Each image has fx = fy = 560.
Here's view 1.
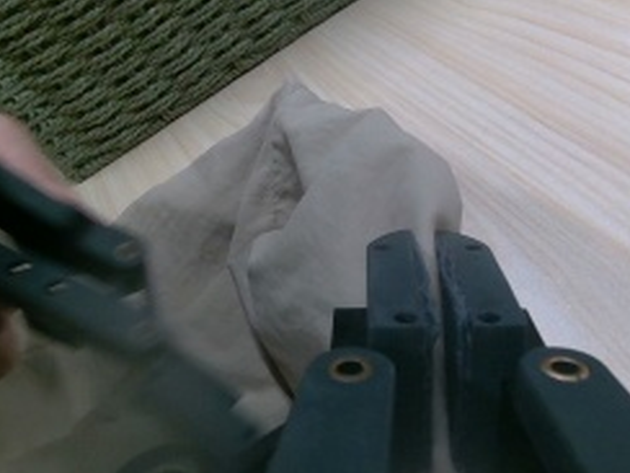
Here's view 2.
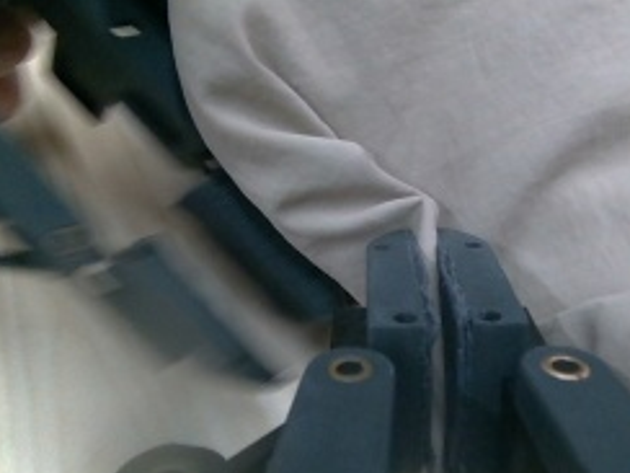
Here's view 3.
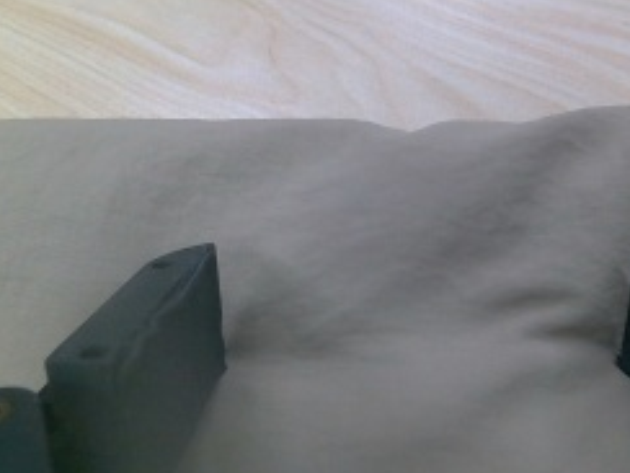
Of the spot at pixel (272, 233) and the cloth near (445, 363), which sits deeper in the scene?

It would be the spot at pixel (272, 233).

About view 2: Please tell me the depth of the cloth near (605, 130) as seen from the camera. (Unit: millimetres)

Looks like 136 mm.

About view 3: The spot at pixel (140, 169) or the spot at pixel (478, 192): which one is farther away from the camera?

I think the spot at pixel (140, 169).

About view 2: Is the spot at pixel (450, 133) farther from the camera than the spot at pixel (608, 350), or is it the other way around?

The spot at pixel (450, 133) lies farther out.

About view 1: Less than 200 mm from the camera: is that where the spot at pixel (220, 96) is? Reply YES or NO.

NO

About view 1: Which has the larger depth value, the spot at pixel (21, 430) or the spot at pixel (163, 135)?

The farther one is the spot at pixel (163, 135).

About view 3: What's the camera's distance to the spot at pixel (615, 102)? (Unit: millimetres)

Somewhere near 144 mm.

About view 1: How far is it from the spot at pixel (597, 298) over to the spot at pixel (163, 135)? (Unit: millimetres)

Roughly 247 mm in a straight line.

